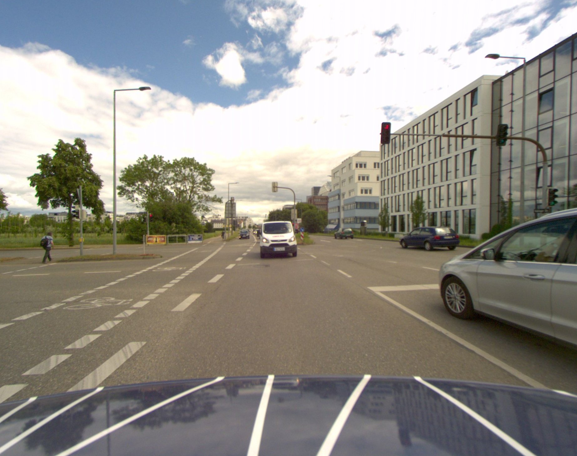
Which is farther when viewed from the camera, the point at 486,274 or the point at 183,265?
the point at 183,265

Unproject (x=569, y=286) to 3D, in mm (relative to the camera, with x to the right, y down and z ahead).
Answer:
(2799, 592, 3030)

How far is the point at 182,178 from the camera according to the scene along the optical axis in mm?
40197

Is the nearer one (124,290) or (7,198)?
(124,290)

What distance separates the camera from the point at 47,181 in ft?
80.6

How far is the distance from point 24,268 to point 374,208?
69.1m

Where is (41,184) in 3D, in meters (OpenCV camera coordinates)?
(-22.14, -3.84, 24.17)

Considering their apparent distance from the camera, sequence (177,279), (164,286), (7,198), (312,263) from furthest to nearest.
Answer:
(7,198), (312,263), (177,279), (164,286)

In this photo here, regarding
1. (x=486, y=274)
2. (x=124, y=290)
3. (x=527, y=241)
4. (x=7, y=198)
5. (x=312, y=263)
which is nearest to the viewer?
(x=527, y=241)

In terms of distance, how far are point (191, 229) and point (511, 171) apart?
37763mm

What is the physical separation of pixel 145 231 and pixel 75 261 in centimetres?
1848

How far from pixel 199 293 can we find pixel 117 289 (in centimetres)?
298

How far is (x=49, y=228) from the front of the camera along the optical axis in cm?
5374

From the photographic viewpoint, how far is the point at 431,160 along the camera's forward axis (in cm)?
4267

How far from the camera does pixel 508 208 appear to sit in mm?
31799

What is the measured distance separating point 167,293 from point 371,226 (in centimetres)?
6984

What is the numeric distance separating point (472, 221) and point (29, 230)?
78019 millimetres

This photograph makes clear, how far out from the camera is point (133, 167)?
3785 cm

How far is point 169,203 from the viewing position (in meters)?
36.7

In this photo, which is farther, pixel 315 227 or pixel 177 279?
pixel 315 227

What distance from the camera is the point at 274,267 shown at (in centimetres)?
1193

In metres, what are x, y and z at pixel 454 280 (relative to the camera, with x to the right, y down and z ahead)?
(2.65, 0.85, 4.76)

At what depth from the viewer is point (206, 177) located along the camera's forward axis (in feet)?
156
